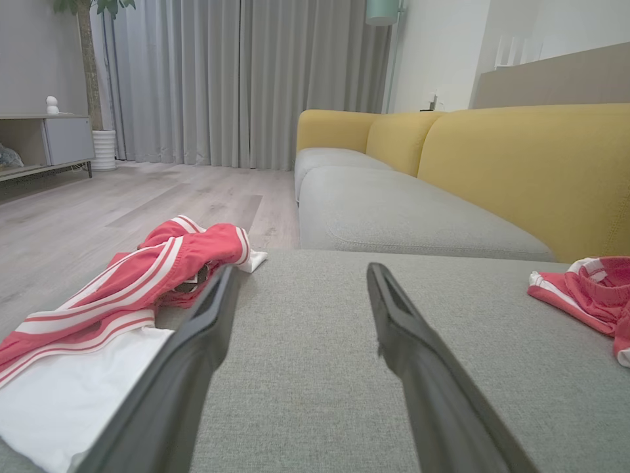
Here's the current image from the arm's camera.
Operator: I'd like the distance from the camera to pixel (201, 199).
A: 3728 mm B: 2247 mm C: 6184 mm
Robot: B: 2247 mm
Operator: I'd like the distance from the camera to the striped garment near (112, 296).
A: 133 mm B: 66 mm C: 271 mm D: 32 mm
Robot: C: 271 mm
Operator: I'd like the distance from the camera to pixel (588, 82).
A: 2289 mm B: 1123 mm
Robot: B: 1123 mm
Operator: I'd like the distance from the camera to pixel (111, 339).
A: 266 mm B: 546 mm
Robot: A: 266 mm
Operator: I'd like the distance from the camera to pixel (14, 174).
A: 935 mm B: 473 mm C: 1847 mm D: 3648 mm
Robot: C: 1847 mm
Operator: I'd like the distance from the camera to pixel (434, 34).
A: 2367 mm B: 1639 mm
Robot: A: 2367 mm
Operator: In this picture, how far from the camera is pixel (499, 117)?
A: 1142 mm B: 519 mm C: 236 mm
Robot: A: 1142 mm
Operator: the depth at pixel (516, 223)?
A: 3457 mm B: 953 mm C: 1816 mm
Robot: B: 953 mm
